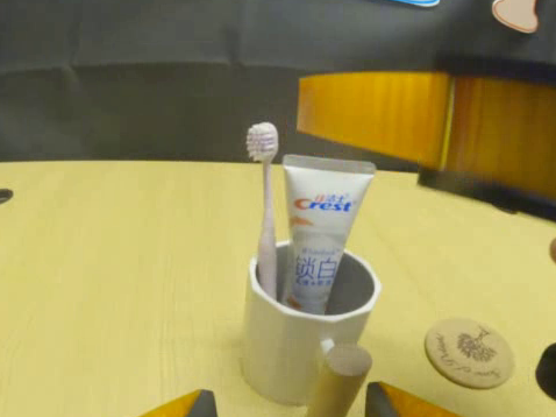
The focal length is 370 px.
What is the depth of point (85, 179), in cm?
55.4
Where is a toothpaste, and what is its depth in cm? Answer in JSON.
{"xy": [326, 181], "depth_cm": 22.4}
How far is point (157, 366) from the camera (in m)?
0.275
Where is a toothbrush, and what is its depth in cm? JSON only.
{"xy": [264, 132], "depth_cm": 23.4}
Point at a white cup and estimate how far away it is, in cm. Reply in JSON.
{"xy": [290, 332], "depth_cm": 22.4}
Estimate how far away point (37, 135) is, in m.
0.609
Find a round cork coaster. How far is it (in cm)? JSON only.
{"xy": [470, 353], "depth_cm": 33.7}
